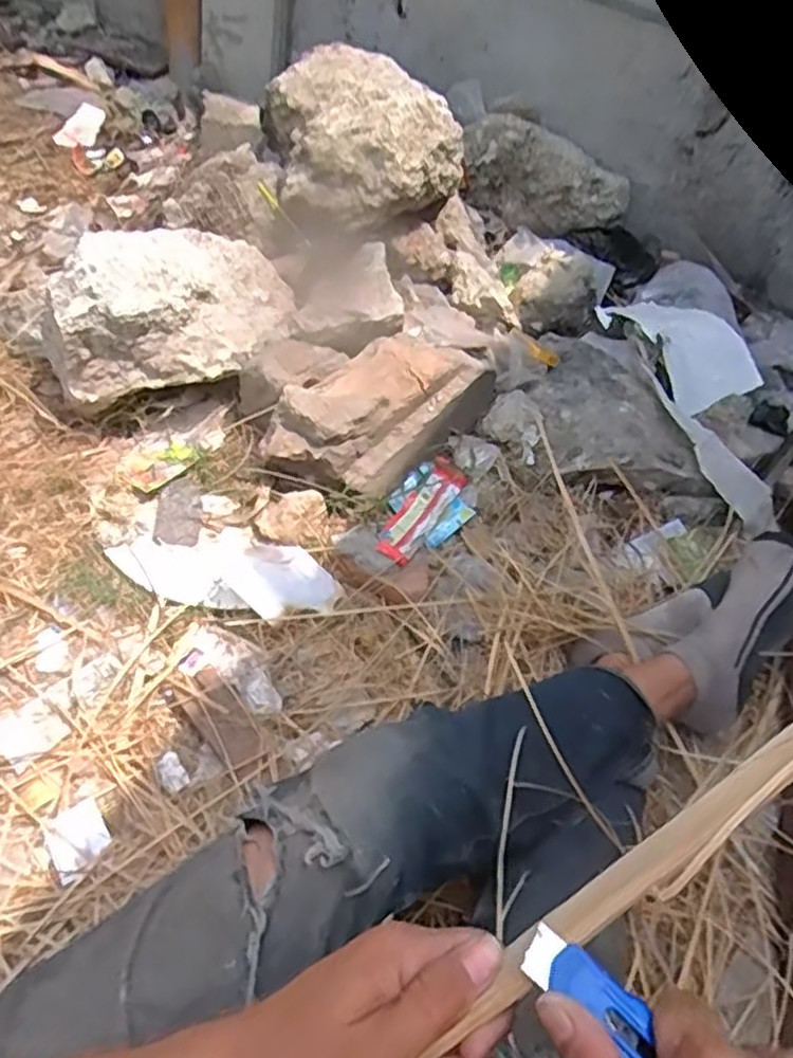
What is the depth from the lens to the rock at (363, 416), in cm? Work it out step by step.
Edge pixels: (296, 475), (457, 349)
True size across the view ≈ 29.5 cm
Apparent size = √((457 - 296)² + (475 - 349)²) = 204 px
Focal length ≈ 740 px
Distance from the camera = focal length × true size / apparent size = 740 × 29.5 / 204 = 107.0 cm
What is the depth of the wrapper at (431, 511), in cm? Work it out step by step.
Edge pixels: (378, 552), (463, 474)
True size across the view ≈ 16.4 cm
Apparent size = √((463 - 378)² + (552 - 474)²) = 115 px
Distance from the camera = focal length × true size / apparent size = 740 × 16.4 / 115 = 105.5 cm
